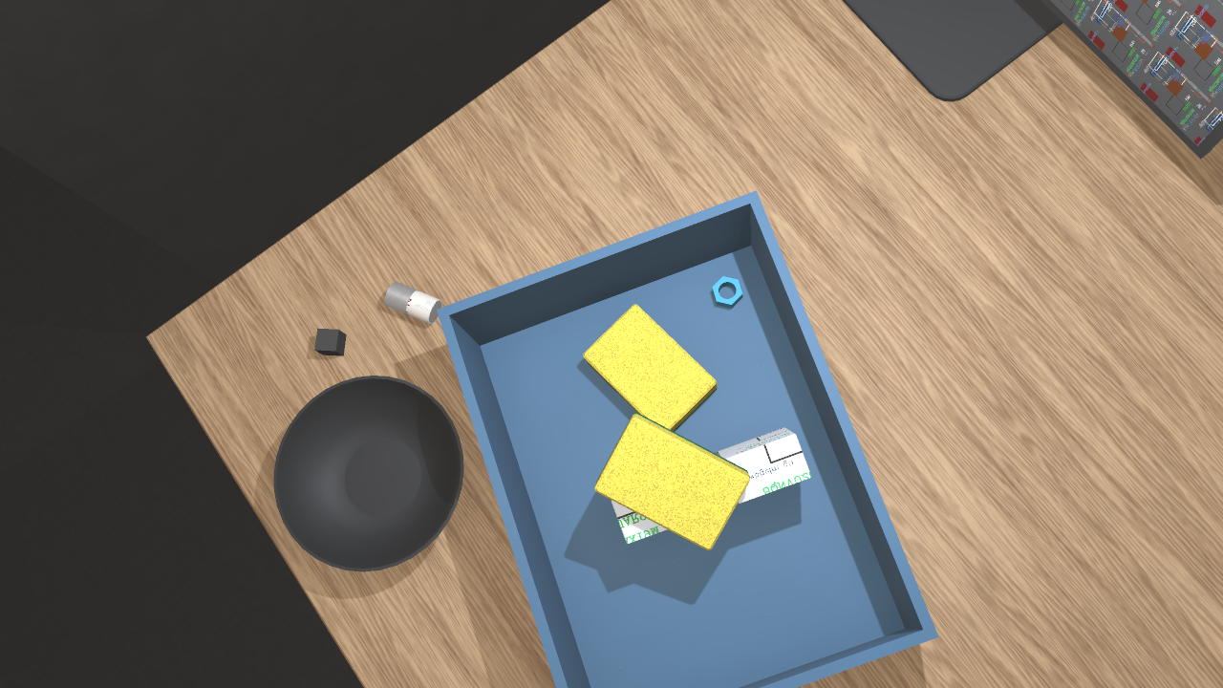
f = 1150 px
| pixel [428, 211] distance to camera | 1.171 metres |
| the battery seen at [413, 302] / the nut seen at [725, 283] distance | 0.303 metres |
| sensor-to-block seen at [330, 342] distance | 1.128 metres |
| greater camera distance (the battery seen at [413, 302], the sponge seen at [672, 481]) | the battery |
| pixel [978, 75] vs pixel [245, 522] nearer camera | pixel [978, 75] |
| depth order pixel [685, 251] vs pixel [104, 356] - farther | pixel [104, 356] |
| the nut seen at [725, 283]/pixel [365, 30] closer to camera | the nut seen at [725, 283] |
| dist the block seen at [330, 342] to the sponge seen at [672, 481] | 0.384 metres |
